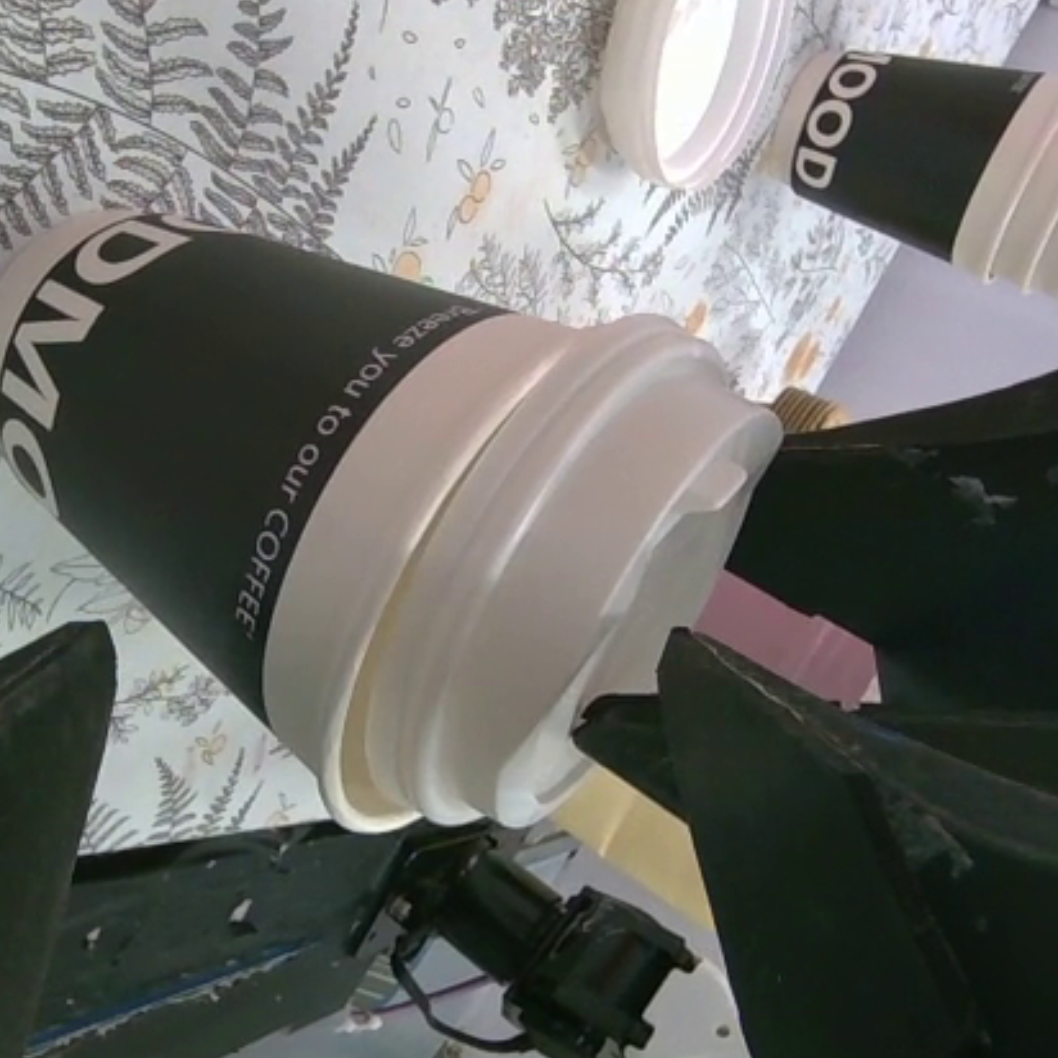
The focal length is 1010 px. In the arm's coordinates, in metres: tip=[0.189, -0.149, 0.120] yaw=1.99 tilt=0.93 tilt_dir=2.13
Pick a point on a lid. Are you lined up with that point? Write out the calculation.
Lid: at (704, 8)
Where the gripper would land if it went straight down: (386, 652)
Offset right in the picture ≈ 0.273 m
Offset up in the picture ≈ 0.012 m
Picture right, in the arm's axes = (cos(yaw), sin(yaw)) = (cos(1.99), sin(1.99)) = (-0.407, 0.913)
Picture up, in the arm's axes = (-sin(yaw), cos(yaw)) = (-0.913, -0.407)
Move = offset right × picture right + offset up × picture up = 0.273 × (-0.407, 0.913) + 0.012 × (-0.913, -0.407) = (-0.122, 0.244) m
Goal = tip + move = (0.189, -0.149) + (-0.122, 0.244) = (0.067, 0.095) m
Distance to move = √((-0.122)² + 0.244²) = 0.273 m
Lined up (within 0.02 m)? 0.273 ≥ 0.02, so no
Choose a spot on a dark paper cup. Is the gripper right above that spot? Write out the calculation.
Dark paper cup: at (887, 137)
Where the gripper would land if it went straight down: (386, 652)
Offset right in the picture ≈ 0.395 m
Offset up in the picture ≈ -0.060 m (as if seen from straight overhead; perspective puts the point's pixel above the landing spot)
Picture right, in the arm's axes = (cos(yaw), sin(yaw)) = (cos(1.99), sin(1.99)) = (-0.407, 0.913)
Picture up, in the arm's axes = (-sin(yaw), cos(yaw)) = (-0.913, -0.407)
Move = offset right × picture right + offset up × picture up = 0.395 × (-0.407, 0.913) + (-0.060) × (-0.913, -0.407) = (-0.106, 0.385) m
Goal = tip + move = (0.189, -0.149) + (-0.106, 0.385) = (0.083, 0.236) m
Distance to move = √((-0.106)² + 0.385²) = 0.399 m
Lined up (within 0.02 m)? 0.399 ≥ 0.02, so no
